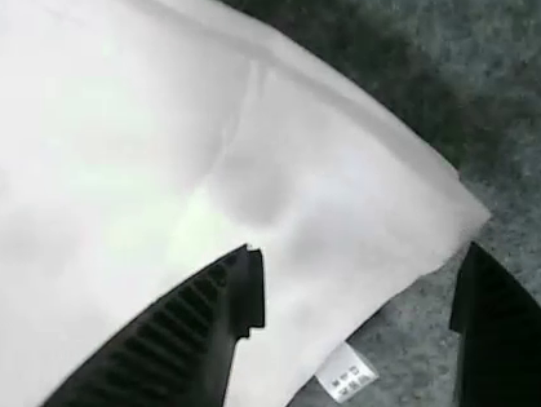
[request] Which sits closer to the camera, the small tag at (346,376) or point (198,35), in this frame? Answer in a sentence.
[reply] Of the small tag at (346,376) and point (198,35), nearest the camera position is point (198,35).
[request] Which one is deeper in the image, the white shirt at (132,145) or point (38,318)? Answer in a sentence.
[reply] Between point (38,318) and the white shirt at (132,145), the one lying at greater depth is point (38,318).
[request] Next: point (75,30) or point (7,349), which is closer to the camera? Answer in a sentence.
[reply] Comparing point (75,30) and point (7,349), the smaller distance from the camera belongs to point (75,30).
